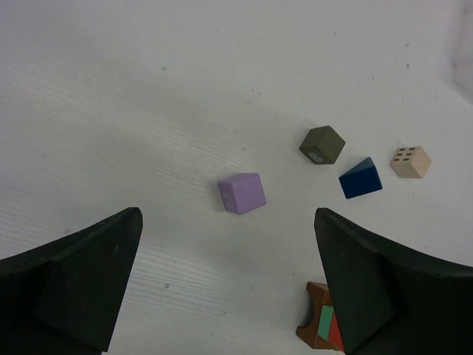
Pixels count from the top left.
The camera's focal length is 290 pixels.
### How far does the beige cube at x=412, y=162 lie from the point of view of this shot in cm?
34.6 cm or so.

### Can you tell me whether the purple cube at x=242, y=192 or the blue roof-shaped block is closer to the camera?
Closer: the purple cube

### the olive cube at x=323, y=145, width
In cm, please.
About 3.9 cm, judging by the image.

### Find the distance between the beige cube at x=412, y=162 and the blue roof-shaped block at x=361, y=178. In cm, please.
About 7.6 cm apart.

